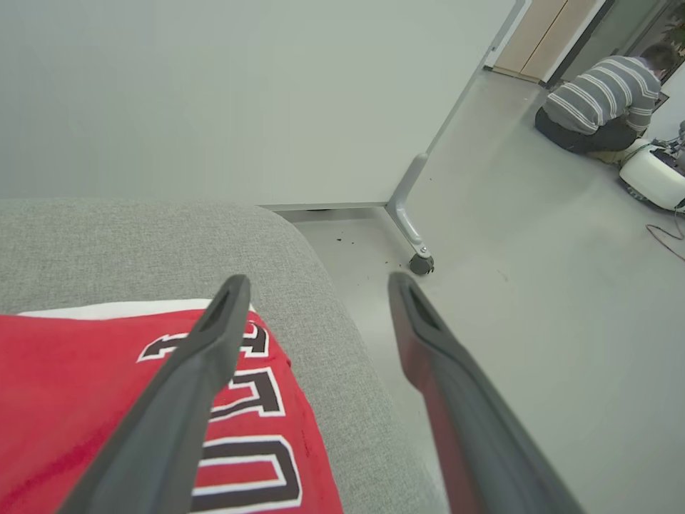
How far from the camera would you say the point at x=360, y=48 is?
about 582 millimetres
what is distance between the point at x=379, y=46 and the point at x=391, y=86
about 85 millimetres
which one closer to camera, the point at x=391, y=86 or the point at x=647, y=80?
the point at x=391, y=86
depth of the point at x=379, y=46
about 594 millimetres
camera to the point at x=377, y=73 distance pls
about 632 millimetres
Work out how far the point at x=337, y=61 is from the point at x=295, y=121.
about 120 millimetres
